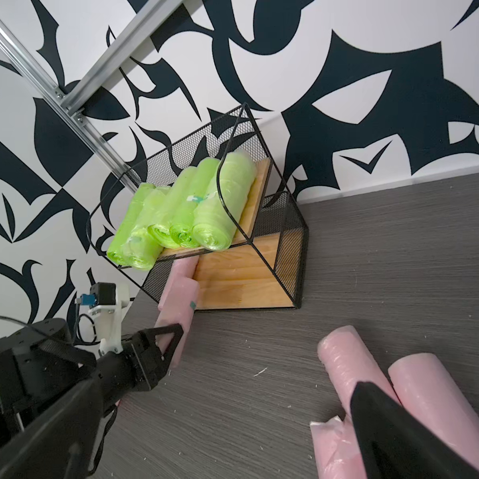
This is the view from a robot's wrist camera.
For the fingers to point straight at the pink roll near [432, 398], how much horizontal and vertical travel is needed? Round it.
Jog 18 cm to the right and 14 cm down.
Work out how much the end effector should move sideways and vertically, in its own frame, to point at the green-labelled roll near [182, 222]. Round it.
The in-plane displacement from the gripper axis to the green-labelled roll near [182, 222] amounts to 7 cm to the left and 5 cm down.
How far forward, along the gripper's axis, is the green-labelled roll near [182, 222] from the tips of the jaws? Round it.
About 27 cm, forward only.
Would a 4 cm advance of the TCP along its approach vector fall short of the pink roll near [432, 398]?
yes
